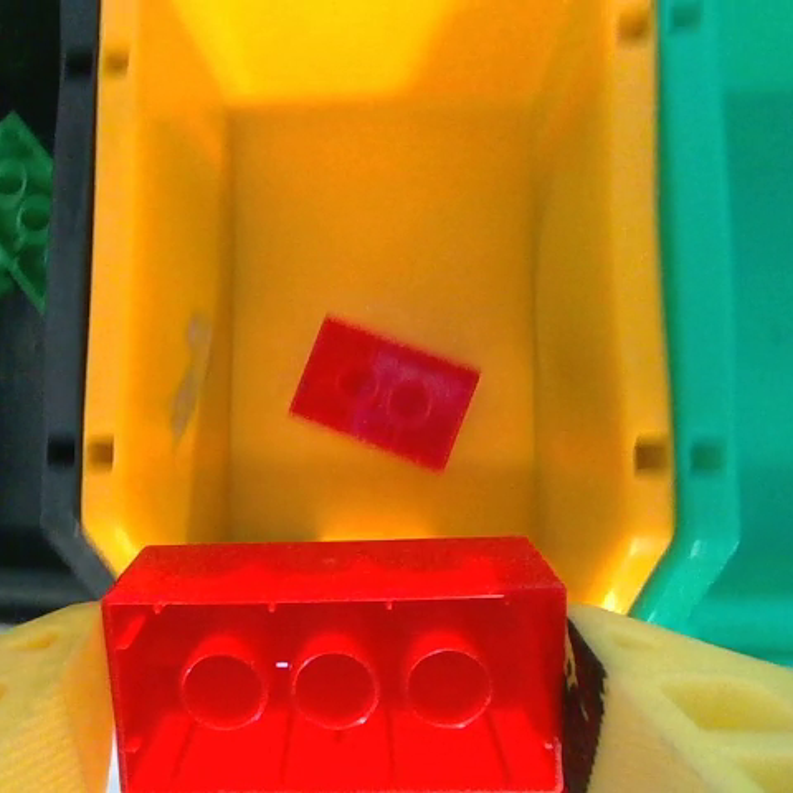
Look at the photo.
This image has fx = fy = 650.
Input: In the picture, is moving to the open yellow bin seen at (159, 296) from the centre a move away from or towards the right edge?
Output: Away from.
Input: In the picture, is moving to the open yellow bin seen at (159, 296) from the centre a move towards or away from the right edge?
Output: Away from.
